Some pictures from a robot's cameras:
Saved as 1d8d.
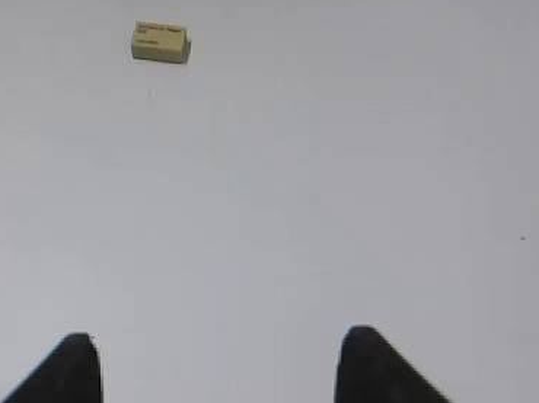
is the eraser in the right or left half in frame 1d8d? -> left
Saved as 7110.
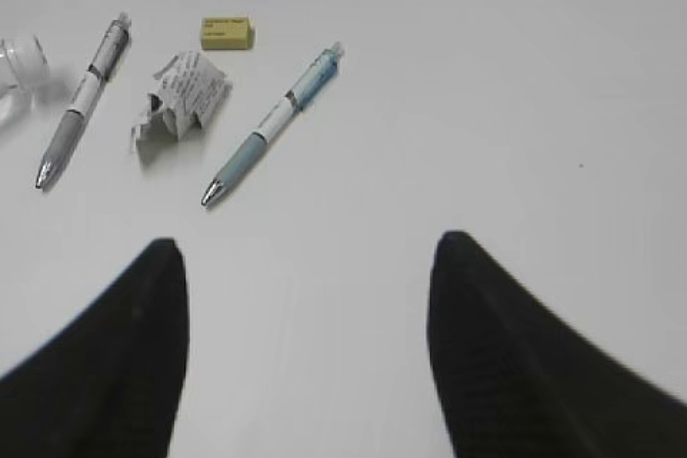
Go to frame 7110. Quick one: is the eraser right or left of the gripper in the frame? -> left
